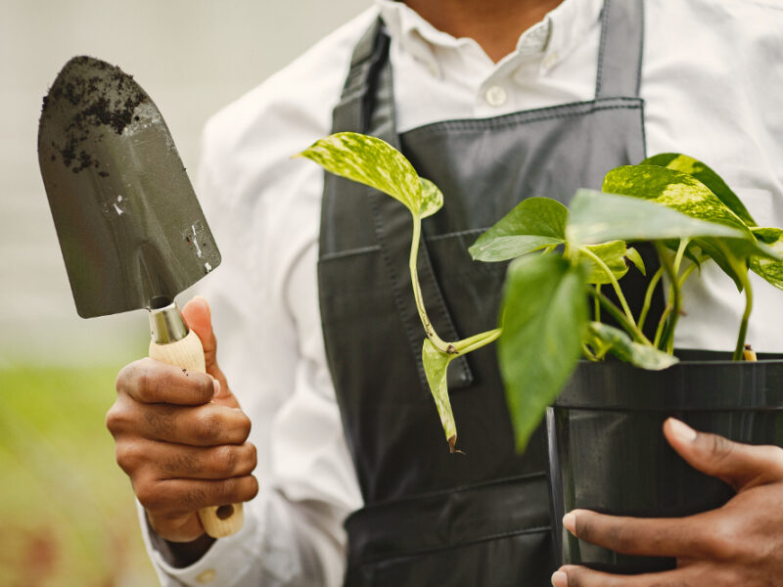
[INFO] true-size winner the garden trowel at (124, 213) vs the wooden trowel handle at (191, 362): The garden trowel.
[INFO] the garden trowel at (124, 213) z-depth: 0.612m.
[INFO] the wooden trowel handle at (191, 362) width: 0.033m.
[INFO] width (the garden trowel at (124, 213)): 0.080m.
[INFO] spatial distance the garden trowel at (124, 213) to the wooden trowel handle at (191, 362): 0.093m.
